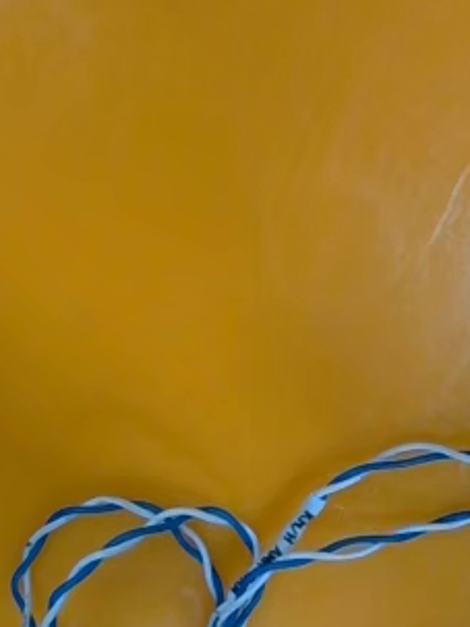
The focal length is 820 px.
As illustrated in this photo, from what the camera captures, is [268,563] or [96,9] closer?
[96,9]

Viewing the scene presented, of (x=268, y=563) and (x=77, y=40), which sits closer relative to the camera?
(x=77, y=40)

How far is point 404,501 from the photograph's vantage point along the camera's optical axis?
134 mm

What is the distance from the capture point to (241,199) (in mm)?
120

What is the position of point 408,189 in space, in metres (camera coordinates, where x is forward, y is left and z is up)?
(0.122, -0.025, 0.018)

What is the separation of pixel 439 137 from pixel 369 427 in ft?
0.15

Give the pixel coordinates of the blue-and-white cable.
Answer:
(241, 592)

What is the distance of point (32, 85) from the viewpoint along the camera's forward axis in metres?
0.11

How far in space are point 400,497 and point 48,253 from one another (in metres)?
0.07

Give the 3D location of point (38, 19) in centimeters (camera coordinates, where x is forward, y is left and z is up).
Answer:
(11.1, 2.7, 4.0)

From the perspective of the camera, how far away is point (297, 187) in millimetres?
120

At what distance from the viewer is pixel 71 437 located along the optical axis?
0.12 meters

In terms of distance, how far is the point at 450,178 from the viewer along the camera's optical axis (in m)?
0.12

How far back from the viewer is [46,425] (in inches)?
4.90

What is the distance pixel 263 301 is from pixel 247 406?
17 mm

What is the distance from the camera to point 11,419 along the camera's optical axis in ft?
0.41

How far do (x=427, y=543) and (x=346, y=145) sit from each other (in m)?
0.07
